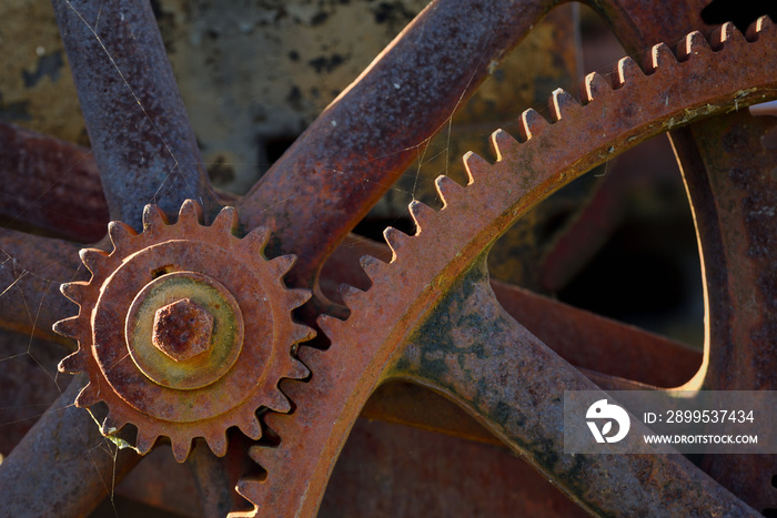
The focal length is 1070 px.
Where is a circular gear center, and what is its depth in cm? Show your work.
Location: (184, 331)
Edges: (125, 328), (243, 332)
Apparent size = sqrt((243 - 125)^2 + (332 - 328)^2) = 118 px
Real size: about 5.6 cm
Distance from the camera = focal length * real size / apparent size = 1070 * 5.6 / 118 = 50.8 cm
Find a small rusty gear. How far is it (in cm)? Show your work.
Location: (185, 328)
Edges: (152, 206), (219, 455)
Apparent size = sqrt((219 - 152)^2 + (455 - 206)^2) = 258 px
Real size: about 12.5 cm
Distance from the camera = focal length * real size / apparent size = 1070 * 12.5 / 258 = 51.8 cm
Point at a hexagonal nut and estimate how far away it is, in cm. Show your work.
Location: (182, 329)
Edges: (152, 341), (212, 318)
Apparent size = sqrt((212 - 152)^2 + (341 - 318)^2) = 64 px
Real size: about 3.0 cm
Distance from the camera = focal length * real size / apparent size = 1070 * 3.0 / 64 = 50.2 cm
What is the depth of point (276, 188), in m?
0.581
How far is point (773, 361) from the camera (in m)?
0.590
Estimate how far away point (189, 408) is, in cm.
51.8
